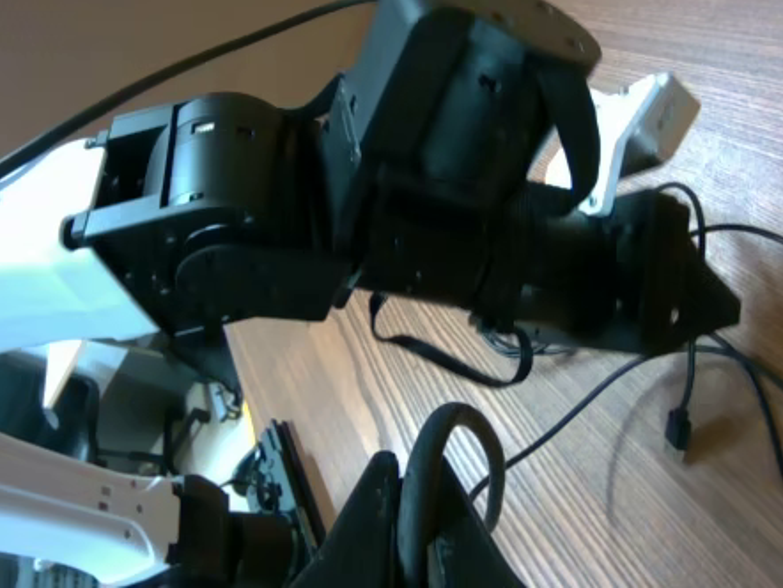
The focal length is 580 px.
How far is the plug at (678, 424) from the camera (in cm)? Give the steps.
Actual span ≈ 2.9 cm
Edges: (673, 456), (682, 407)
Apparent span = √((682 − 673)² + (456 − 407)²) = 50 px
Depth = focal length × actual span / apparent span = 580 × 2.9 / 50 = 33.6 cm
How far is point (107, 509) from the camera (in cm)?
36.9
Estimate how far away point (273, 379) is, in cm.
69.9
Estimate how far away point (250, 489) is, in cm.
59.6
